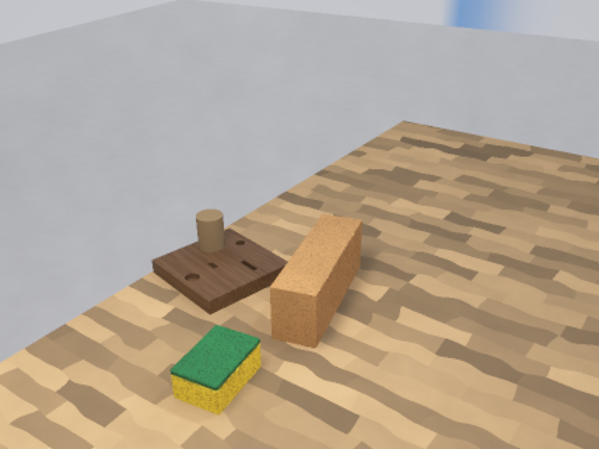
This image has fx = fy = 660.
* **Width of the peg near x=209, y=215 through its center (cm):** 3.8 centimetres
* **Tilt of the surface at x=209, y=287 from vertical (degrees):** 90 degrees
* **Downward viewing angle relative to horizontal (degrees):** 28 degrees
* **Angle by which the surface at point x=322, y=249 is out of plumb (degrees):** 90 degrees
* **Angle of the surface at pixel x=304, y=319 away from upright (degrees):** 0 degrees
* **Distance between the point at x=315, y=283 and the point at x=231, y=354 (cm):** 12.8 centimetres
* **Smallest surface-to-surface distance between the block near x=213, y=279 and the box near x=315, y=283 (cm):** 2.7 centimetres
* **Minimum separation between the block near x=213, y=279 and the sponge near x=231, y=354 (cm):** 7.6 centimetres
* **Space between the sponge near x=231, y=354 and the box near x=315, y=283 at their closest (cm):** 4.8 centimetres
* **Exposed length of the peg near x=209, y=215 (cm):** 4.8 centimetres
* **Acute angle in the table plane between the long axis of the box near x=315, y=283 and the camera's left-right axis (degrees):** 70 degrees
